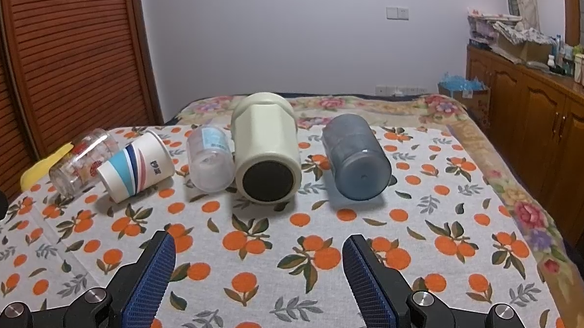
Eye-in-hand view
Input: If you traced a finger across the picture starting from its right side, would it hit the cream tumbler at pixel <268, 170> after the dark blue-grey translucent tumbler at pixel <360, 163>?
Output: yes
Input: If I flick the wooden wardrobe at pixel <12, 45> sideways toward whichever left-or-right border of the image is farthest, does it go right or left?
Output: right
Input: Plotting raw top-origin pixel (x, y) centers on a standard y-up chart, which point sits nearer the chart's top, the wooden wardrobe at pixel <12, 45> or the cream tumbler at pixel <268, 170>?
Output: the cream tumbler
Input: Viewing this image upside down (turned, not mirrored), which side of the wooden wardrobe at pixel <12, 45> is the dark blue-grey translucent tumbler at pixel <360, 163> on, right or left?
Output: left
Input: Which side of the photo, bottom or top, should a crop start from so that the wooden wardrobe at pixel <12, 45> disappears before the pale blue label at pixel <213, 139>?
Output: top
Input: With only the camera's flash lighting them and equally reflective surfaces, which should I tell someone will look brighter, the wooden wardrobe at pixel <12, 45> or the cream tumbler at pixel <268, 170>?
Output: the cream tumbler
